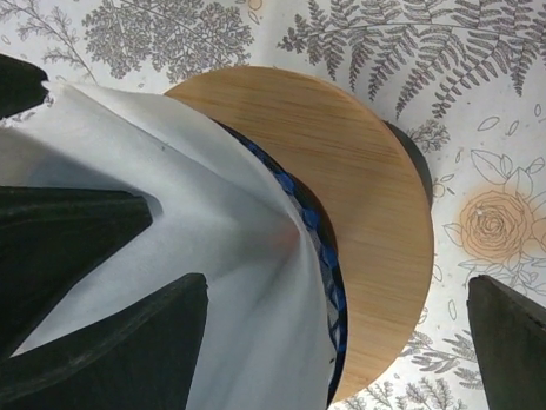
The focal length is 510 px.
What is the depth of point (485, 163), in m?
0.284
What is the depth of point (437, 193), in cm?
29.5
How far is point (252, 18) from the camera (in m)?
0.302
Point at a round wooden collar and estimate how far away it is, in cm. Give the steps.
Pixel: (314, 129)
Edge pixels: (255, 67), (407, 340)
Size in pixels = sqrt((407 - 255)**2 + (340 - 67)**2) = 312 px
True size ~ 9.9 cm
Depth = focal length * true size / size in pixels = 510 * 9.9 / 312 = 16.2 cm
